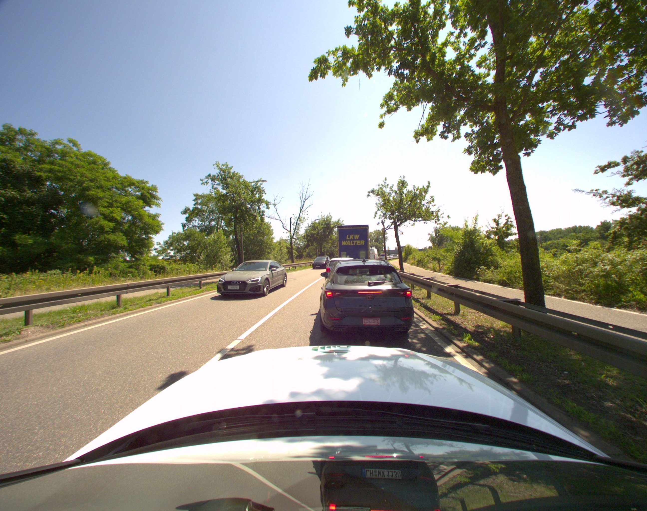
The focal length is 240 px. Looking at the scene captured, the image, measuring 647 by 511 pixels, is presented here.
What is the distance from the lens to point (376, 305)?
3921 millimetres

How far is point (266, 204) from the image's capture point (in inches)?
719

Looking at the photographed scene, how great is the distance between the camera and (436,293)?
239 inches

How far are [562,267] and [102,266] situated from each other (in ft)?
84.6

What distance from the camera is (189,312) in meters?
6.65

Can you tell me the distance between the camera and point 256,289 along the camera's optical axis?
939 cm

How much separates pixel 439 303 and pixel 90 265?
22216 millimetres

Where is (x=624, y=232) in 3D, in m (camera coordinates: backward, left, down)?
(-10.05, -12.32, -0.89)

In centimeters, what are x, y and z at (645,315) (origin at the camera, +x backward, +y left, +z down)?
(-480, -630, 120)

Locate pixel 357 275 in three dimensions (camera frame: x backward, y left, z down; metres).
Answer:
(-4.31, -0.52, 0.37)

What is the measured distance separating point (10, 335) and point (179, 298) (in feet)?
13.8

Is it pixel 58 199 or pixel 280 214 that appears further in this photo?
pixel 280 214

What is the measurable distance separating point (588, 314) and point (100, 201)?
2576cm

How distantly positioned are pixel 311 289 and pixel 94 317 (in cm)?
732

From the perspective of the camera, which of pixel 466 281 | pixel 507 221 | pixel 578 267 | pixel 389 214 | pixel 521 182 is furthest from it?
pixel 507 221

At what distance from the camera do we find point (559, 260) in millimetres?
7243

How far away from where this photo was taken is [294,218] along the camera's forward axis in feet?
91.1

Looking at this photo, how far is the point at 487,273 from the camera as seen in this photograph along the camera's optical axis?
11.2m

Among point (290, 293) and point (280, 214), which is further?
point (280, 214)

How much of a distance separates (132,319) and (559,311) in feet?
33.2

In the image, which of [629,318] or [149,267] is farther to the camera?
[149,267]

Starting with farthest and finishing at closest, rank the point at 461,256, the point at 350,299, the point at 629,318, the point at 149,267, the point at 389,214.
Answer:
the point at 149,267
the point at 389,214
the point at 461,256
the point at 629,318
the point at 350,299

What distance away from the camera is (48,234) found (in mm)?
17547
